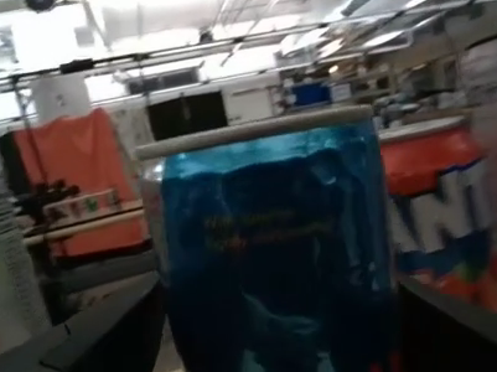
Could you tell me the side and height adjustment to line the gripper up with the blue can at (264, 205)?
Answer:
Left: 0.2 inches, up: 1.3 inches.
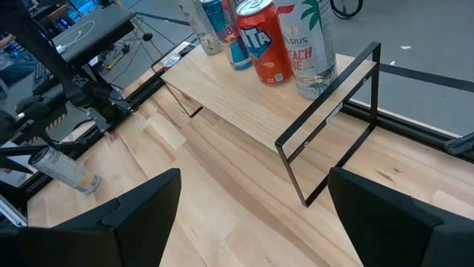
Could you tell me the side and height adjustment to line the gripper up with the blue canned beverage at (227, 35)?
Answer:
Left: 0.9 inches, up: 2.7 inches.
